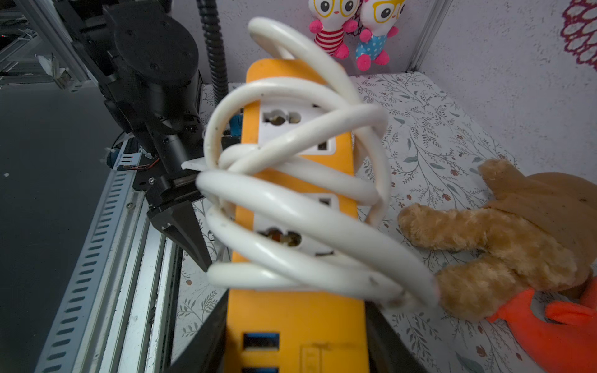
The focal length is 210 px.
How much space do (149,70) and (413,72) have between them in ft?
2.615

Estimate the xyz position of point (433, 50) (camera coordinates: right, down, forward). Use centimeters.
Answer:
(45.2, -40.4, 68.4)

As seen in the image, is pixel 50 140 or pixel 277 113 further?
pixel 50 140

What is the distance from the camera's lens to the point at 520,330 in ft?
0.869

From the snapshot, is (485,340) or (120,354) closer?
(120,354)

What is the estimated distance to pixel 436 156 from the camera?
474 mm

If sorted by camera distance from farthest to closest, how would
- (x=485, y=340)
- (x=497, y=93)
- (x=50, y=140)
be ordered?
(x=497, y=93)
(x=50, y=140)
(x=485, y=340)

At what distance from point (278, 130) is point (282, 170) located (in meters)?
0.020

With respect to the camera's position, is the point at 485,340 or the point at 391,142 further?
the point at 391,142

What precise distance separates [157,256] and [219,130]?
31.1 centimetres

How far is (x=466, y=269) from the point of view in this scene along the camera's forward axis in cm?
27.8

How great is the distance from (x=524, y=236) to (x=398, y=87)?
0.509 metres

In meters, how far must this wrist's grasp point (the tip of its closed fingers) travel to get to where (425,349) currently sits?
0.281

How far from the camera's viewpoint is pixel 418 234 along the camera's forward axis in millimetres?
321

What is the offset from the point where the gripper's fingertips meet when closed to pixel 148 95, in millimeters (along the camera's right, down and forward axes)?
(-123, -118, 77)

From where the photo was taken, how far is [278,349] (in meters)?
0.070

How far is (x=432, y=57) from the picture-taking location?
2.274 ft

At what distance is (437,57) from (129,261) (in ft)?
3.063

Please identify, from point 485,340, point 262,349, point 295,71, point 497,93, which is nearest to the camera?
point 262,349

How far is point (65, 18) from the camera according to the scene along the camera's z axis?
18.7cm

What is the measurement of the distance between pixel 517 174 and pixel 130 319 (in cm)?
58.4

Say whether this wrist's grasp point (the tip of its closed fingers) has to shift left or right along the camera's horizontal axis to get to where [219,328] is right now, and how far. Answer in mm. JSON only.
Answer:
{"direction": "left", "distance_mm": 28}

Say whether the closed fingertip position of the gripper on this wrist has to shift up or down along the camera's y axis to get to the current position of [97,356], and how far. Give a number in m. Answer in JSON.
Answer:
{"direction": "down", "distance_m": 0.141}

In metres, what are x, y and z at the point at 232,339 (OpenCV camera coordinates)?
(-0.021, 0.049, 0.069)

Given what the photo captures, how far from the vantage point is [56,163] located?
40.4 cm

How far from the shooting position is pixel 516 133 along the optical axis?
1.644 ft

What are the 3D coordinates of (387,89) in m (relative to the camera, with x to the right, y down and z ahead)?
(0.276, -0.262, 0.632)
